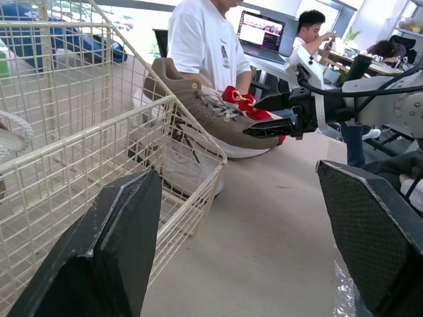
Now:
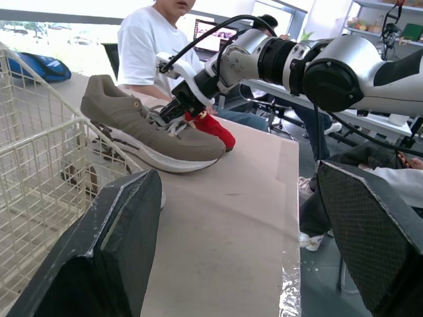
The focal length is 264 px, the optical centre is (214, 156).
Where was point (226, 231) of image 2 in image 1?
[279, 221]
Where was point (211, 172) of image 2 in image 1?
[264, 161]
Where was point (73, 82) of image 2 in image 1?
[128, 64]
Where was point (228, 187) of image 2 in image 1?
[279, 179]
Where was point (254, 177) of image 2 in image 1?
[303, 172]
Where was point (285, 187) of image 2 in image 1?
hidden
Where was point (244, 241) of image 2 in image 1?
[297, 233]
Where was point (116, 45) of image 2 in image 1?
[166, 31]
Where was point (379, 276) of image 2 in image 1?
on the gripper
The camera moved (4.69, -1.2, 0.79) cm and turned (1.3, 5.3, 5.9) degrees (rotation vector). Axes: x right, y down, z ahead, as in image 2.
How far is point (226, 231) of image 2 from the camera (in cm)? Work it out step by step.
Same point in image 1: (279, 221)
Lens distortion: small
Corrected for the turn = (279, 221) rotated by (-1.3, -5.3, -5.9) degrees = (260, 220)
Parallax in x = 260 - 226 = 34 px
Pixels from centre = 260 - 214 = 46 px
Depth = (focal length * move right - pixels from centre * move ahead) / parallax = (264 * 4.69 - 46 * 0.79) / 34 = (1238.16 - 36.34) / 34 = 1201.82 / 34 = 35.3 cm
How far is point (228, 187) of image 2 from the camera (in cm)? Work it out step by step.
Same point in image 1: (279, 179)
Lens distortion: small
Corrected for the turn = (279, 179) rotated by (-1.3, -5.3, -5.9) degrees = (256, 179)
Parallax in x = 256 - 228 = 28 px
Pixels from centre = 256 - 214 = 42 px
Depth = (focal length * move right - pixels from centre * move ahead) / parallax = (264 * 4.69 - 42 * 0.79) / 28 = (1238.16 - 33.18) / 28 = 1204.98 / 28 = 43.0 cm
